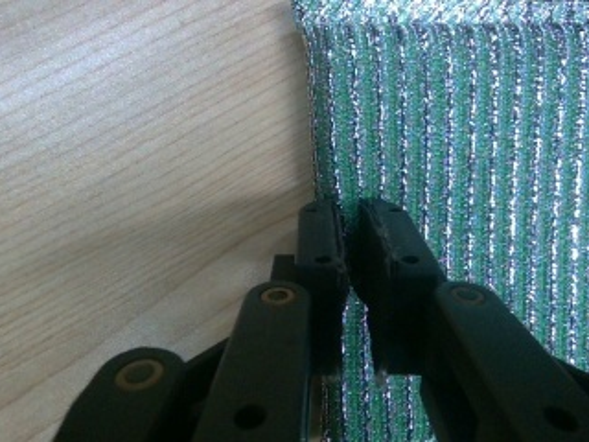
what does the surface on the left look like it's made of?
Wood or wood-look laminate
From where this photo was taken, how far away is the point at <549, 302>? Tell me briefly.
Its depth is about 0.106 meters.
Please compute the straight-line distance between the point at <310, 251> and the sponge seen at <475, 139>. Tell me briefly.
Around 0.055 meters, point to point.
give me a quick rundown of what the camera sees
A black two-finger gripper is nearly closed over the left edge of a green textured pad or cloth with shiny silver stripes. The pad fills the right side of the view, and a light wood-grain surface shows on the left.
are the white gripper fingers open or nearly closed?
Nearly closed, but they're black.
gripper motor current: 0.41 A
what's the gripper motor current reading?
The gripper motor current is 0.41 A.
